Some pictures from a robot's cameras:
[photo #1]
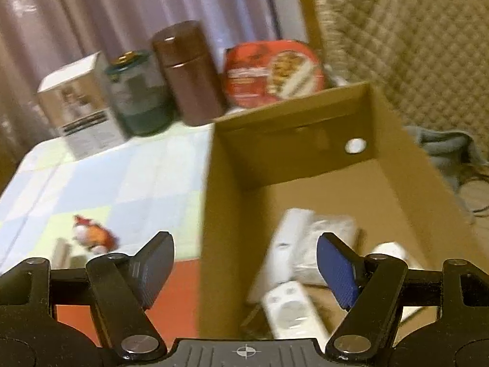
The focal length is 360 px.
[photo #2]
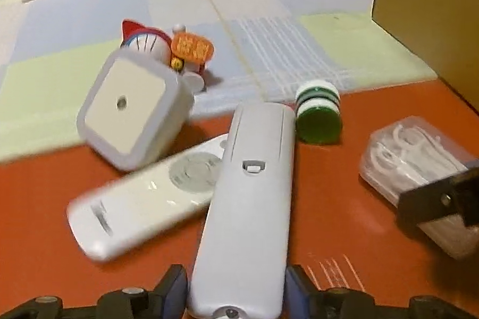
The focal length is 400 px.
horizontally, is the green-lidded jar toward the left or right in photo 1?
left
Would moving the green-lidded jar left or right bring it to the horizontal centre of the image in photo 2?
left
